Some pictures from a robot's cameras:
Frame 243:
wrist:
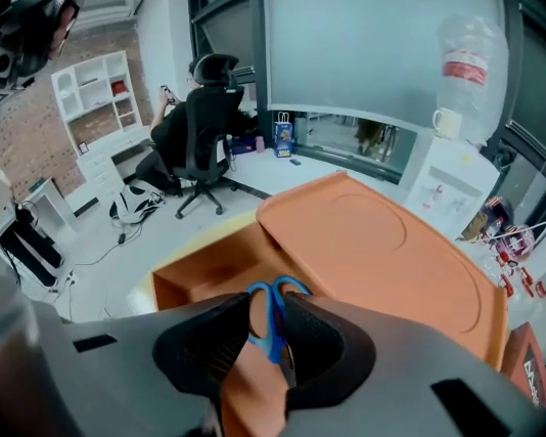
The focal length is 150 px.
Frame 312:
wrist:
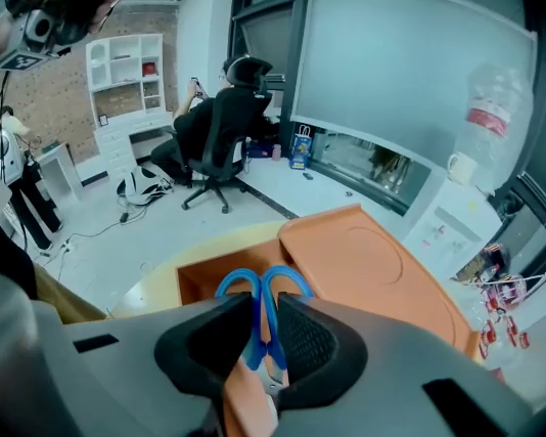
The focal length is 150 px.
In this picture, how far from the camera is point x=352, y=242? ~0.168 m
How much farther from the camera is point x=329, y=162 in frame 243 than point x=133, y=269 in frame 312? 0.361 m
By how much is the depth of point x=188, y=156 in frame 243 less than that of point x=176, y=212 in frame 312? 0.353 m
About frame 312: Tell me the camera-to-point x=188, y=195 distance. ~1.430 m
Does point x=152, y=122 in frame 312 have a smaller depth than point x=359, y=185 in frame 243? No
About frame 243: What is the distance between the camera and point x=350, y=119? ~1.056 m
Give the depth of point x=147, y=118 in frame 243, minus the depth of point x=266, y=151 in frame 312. 0.296 m
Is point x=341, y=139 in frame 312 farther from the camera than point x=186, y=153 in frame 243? Yes
